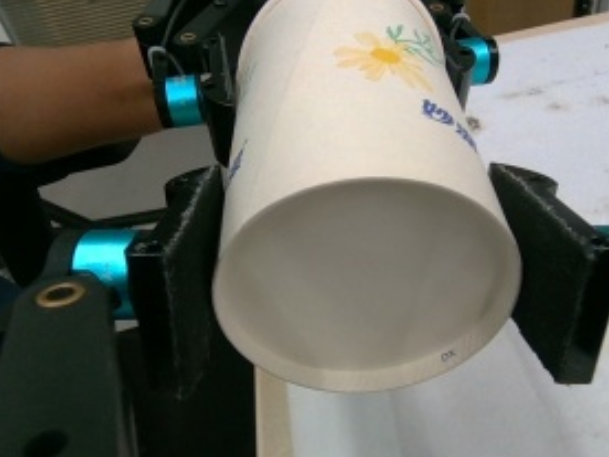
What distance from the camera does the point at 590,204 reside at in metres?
0.283

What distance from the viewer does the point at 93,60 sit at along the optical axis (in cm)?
31.0

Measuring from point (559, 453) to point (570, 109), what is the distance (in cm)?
30.1

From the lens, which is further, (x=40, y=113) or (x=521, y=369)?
(x=40, y=113)

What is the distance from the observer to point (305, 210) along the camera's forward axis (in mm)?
70

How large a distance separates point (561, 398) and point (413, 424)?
0.061 m

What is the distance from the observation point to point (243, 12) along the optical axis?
6.80 inches

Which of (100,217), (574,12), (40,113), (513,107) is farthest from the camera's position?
(574,12)

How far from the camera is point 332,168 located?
69 millimetres

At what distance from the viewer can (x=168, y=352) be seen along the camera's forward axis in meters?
0.073

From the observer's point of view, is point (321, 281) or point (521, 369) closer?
point (321, 281)

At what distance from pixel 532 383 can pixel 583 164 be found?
0.608 feet

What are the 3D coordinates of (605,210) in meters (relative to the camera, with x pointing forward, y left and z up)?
(0.276, -0.177, 0.010)

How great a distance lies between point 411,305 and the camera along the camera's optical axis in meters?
0.082

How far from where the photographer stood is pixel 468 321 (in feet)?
0.278

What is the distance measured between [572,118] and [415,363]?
1.174 feet

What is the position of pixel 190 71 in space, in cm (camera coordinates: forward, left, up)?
(16.0, 3.8, 5.2)

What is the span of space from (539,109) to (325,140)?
0.381 m

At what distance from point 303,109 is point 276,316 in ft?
0.119

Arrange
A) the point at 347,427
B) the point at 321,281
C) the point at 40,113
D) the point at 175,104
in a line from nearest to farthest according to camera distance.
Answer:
1. the point at 321,281
2. the point at 175,104
3. the point at 347,427
4. the point at 40,113

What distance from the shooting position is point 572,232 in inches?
2.79

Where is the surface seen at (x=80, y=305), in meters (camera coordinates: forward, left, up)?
(0.065, 0.030, -0.010)

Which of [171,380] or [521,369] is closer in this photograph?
[171,380]
